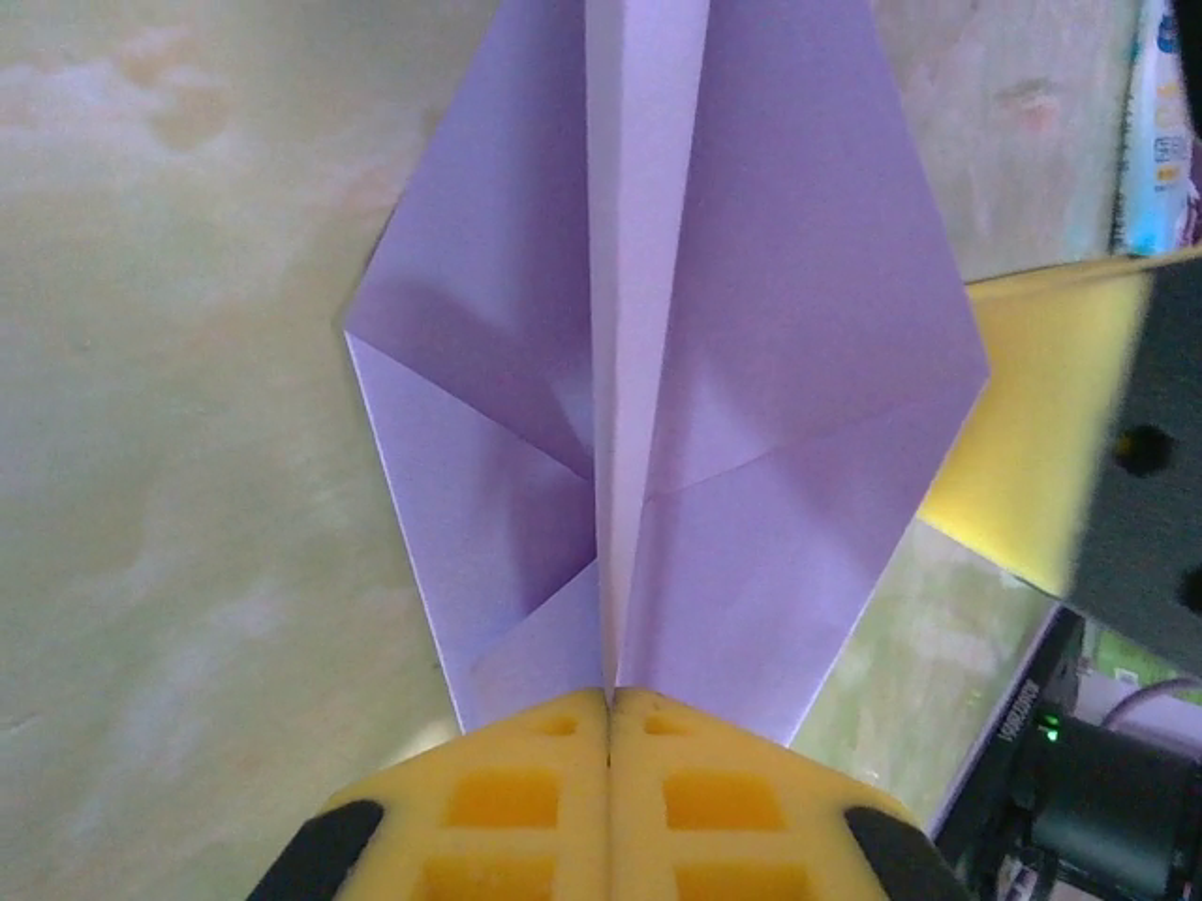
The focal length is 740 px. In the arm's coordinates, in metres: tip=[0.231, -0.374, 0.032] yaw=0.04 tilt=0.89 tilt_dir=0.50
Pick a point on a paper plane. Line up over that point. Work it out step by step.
Paper plane: pixel (752, 320)
Going straight down, the gripper lands at: (609, 680)
Offset right in the picture ~ 0.007 m
Offset up in the picture ~ 0.046 m
Picture right, in the arm's axes = (cos(yaw), sin(yaw)) = (cos(0.04), sin(0.04)) = (0.999, 0.040)
Picture up, in the arm's axes = (-sin(yaw), cos(yaw)) = (-0.040, 0.999)
Move = offset right * picture right + offset up * picture up = 0.007 * (0.999, 0.040) + 0.046 * (-0.040, 0.999) = (0.005, 0.046) m
New position = tip + move = (0.231, -0.374) + (0.005, 0.046) = (0.236, -0.328) m
Distance to move = sqrt(0.005**2 + 0.046**2) = 0.046 m
Lined up to begin with (within 0.02 m)? 0.046 >= 0.02, so no
